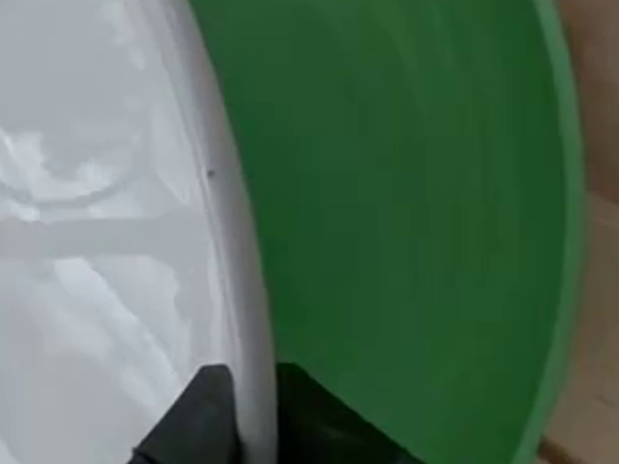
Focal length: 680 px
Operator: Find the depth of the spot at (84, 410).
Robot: It's roughly 0.149 metres from the lens.
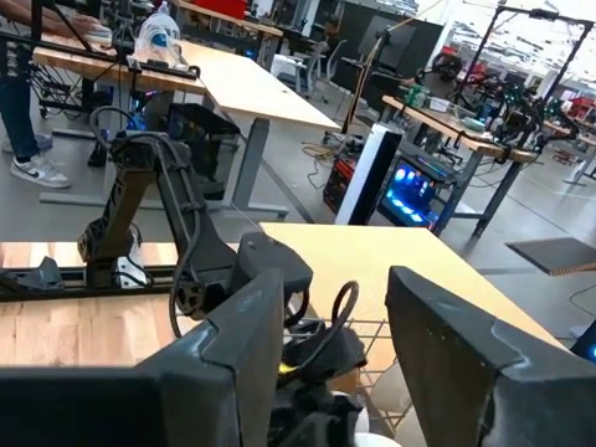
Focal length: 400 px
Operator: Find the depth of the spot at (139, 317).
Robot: It's roughly 0.785 metres from the lens.
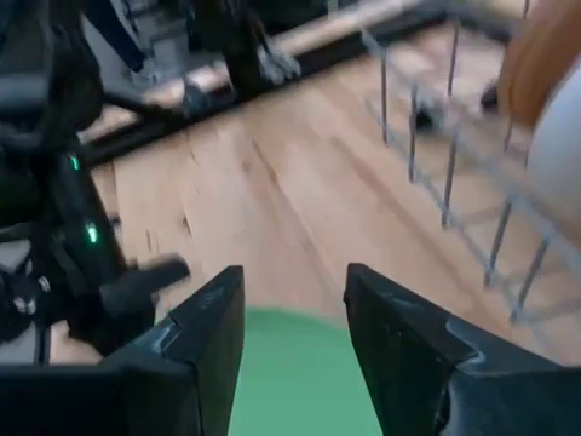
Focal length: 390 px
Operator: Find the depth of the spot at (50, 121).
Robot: It's roughly 0.253 metres from the lens.
